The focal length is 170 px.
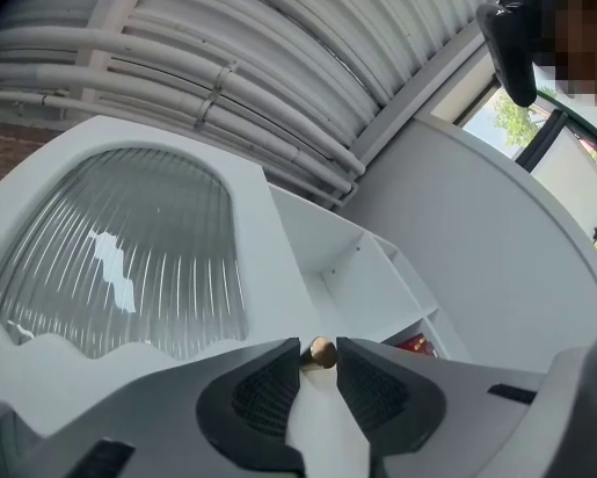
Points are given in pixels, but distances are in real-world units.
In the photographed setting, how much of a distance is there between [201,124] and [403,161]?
1248 millimetres

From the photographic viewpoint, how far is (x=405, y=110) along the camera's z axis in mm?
1006

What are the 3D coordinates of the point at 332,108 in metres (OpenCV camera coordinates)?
(0.222, -0.951, 1.104)

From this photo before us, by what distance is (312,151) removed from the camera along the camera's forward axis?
4.226 ft

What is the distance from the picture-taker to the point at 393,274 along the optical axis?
0.450m

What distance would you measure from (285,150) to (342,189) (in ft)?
1.592

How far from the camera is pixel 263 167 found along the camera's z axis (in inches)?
35.78

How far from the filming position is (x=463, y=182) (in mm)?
748

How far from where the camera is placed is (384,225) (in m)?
1.111

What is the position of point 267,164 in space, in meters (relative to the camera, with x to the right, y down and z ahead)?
(-0.173, -0.405, 0.917)

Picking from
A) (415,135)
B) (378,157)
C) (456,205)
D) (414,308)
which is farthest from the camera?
(378,157)

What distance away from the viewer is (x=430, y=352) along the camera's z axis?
0.280 metres

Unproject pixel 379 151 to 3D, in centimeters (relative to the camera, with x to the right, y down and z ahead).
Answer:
(63.8, -72.0, 125.3)

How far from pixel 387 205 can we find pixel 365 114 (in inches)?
30.44

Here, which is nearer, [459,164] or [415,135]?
[459,164]

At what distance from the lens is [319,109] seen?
3.549 feet

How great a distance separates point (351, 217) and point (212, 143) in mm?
1060

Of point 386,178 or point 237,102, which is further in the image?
point 386,178

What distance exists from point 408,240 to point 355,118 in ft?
3.368

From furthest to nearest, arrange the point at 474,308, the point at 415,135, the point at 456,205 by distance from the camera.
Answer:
the point at 415,135, the point at 456,205, the point at 474,308

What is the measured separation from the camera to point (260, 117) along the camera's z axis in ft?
3.334

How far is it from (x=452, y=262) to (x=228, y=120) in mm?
1311

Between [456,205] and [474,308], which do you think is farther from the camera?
[456,205]
